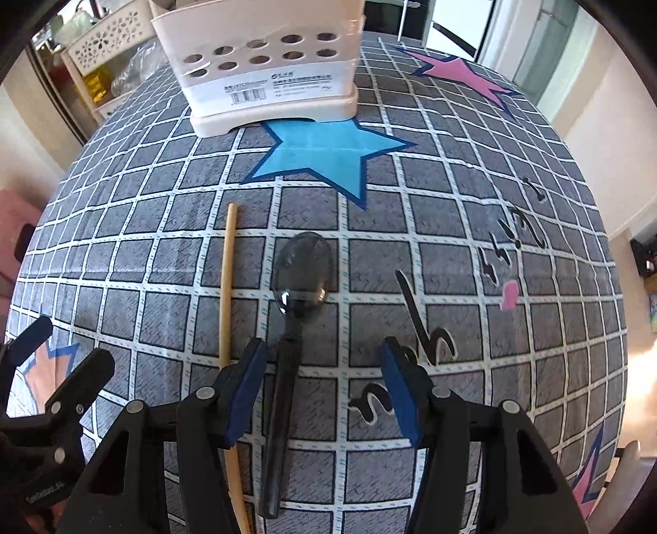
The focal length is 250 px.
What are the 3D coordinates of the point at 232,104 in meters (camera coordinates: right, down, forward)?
(-0.074, -0.147, 0.163)

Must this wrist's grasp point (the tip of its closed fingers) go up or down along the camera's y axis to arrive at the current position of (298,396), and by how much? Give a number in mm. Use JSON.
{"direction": "down", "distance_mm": 21}

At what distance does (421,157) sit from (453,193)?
1.58 inches

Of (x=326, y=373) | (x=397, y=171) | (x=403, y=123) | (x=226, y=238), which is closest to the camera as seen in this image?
(x=326, y=373)

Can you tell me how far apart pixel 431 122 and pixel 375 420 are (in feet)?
0.82

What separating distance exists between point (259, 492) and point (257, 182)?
19.5 centimetres

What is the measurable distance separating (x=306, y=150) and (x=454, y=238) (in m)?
0.12

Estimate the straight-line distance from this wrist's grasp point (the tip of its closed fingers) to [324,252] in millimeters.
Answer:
55

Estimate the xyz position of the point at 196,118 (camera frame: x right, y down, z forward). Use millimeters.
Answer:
(-112, -145, 172)

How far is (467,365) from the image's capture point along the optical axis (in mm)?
120

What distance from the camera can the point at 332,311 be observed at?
13.2 cm

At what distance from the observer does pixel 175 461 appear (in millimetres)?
100

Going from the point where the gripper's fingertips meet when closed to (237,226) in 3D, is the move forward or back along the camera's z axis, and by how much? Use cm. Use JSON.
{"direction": "forward", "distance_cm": 2.3}

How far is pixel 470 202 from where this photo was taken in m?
0.16

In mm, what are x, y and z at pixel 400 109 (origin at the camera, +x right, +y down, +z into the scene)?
(78, -170, 200)

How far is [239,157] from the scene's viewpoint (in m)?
0.17

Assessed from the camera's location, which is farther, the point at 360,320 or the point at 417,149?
the point at 417,149

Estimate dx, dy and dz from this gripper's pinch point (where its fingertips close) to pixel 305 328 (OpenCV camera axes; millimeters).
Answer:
(-9, -12, 0)

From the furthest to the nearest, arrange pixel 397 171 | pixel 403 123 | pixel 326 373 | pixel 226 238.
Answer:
pixel 403 123, pixel 397 171, pixel 226 238, pixel 326 373

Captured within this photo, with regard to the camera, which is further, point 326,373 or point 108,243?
point 108,243

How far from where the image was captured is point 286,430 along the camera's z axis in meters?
0.11

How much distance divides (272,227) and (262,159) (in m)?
0.07

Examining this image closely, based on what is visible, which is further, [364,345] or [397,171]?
[397,171]

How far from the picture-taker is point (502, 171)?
0.17m

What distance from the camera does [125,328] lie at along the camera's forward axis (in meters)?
0.13

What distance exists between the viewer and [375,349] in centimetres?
12.5

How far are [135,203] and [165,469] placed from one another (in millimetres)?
202
